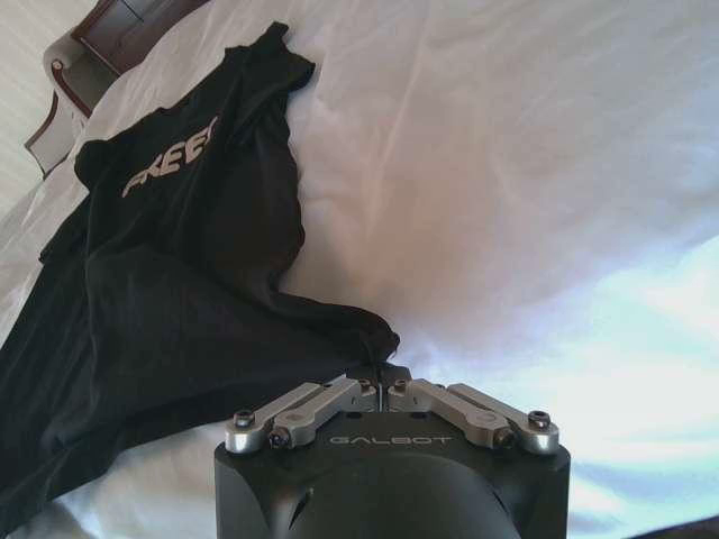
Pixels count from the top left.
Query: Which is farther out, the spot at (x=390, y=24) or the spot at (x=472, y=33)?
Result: The spot at (x=390, y=24) sits farther back.
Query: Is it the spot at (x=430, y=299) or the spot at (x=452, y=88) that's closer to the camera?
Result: The spot at (x=430, y=299) is closest.
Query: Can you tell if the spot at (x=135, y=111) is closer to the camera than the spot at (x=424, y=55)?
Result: no
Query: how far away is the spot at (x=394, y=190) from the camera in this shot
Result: Approximately 0.284 m.
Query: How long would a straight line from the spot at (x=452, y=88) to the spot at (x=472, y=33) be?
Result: That's roughly 0.056 m.
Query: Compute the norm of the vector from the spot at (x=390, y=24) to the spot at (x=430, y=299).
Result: Somewhere around 0.296 m.
